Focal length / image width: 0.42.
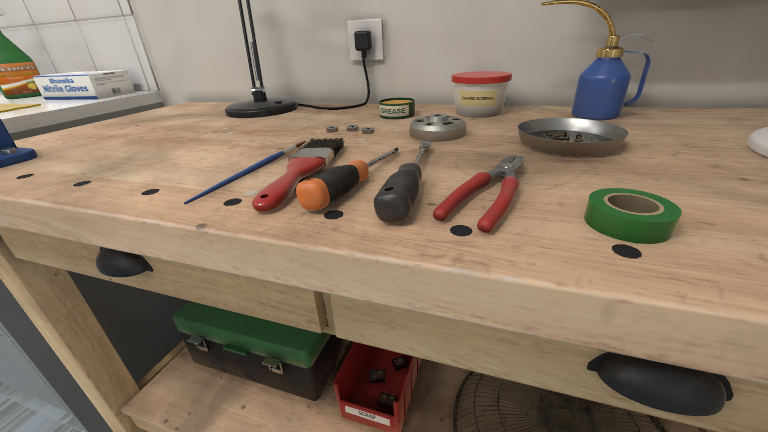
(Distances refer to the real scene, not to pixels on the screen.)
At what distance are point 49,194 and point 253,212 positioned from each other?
283 millimetres

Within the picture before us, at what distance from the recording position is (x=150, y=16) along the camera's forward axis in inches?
36.95

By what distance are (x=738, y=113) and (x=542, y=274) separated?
651mm

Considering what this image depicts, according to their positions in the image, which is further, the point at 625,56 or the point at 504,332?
the point at 625,56

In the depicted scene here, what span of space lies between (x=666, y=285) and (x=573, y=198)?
12.9cm

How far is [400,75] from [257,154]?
435 mm

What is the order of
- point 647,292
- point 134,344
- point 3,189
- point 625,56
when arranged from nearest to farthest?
1. point 647,292
2. point 3,189
3. point 625,56
4. point 134,344

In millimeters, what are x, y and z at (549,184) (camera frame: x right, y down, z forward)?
(177, -34, 361)

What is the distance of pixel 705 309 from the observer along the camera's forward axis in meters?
0.197

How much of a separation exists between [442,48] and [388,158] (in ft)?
1.362

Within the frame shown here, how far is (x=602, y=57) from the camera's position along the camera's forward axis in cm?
56.4

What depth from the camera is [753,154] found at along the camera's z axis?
0.408 m

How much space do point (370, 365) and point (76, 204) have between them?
0.740 meters

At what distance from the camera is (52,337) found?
710 millimetres

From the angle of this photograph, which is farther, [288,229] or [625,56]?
[625,56]

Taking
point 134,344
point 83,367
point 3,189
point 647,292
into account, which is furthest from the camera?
point 134,344

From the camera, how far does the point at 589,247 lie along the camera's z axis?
10.06 inches

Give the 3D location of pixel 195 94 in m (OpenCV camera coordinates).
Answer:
(-0.564, -0.364, 1.012)

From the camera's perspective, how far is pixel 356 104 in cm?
84.3

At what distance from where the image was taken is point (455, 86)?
2.150 ft

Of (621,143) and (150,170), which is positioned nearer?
(621,143)

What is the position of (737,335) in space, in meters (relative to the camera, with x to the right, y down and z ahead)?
(0.205, 0.069, 0.196)

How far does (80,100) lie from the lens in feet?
3.098
